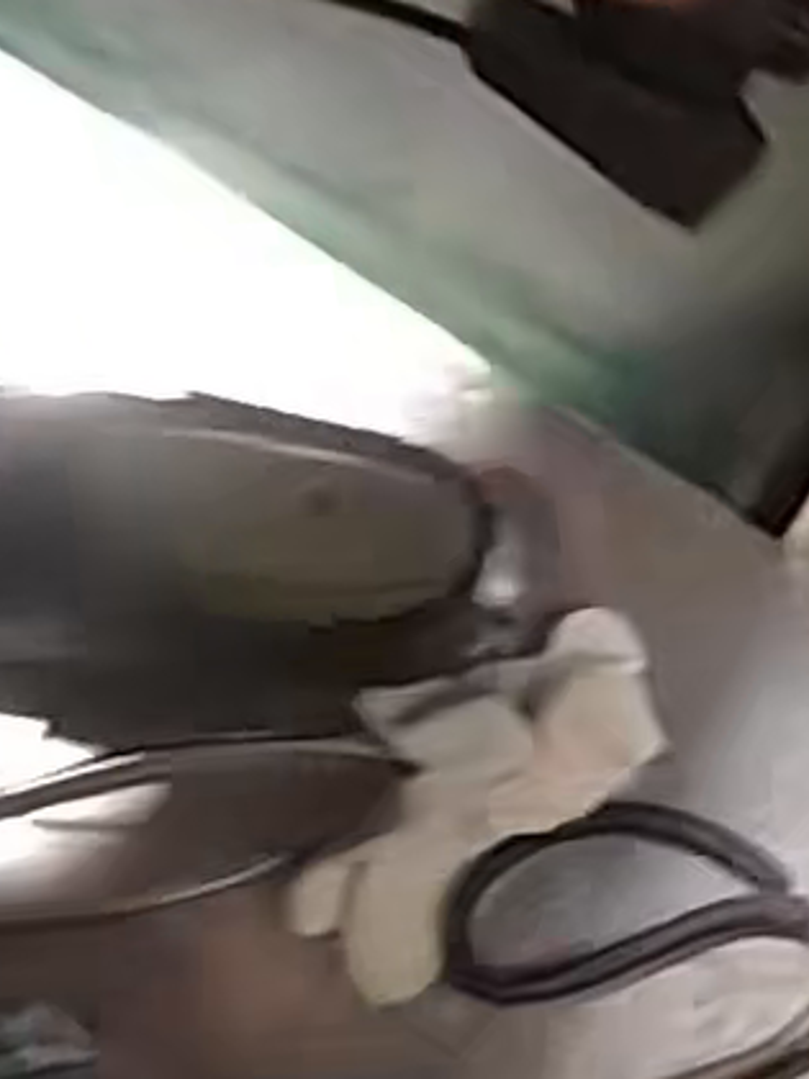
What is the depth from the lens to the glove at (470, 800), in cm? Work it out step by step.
Opposite edges: (296, 934), (619, 614)
Real size parallel to the image plane ~ 12.6 cm
Size in pixels = sqrt((619 - 296)**2 + (934 - 614)**2) = 455 px
Focal length ~ 1800 px
Depth = focal length * real size / size in pixels = 1800 * 12.6 / 455 = 49.8 cm
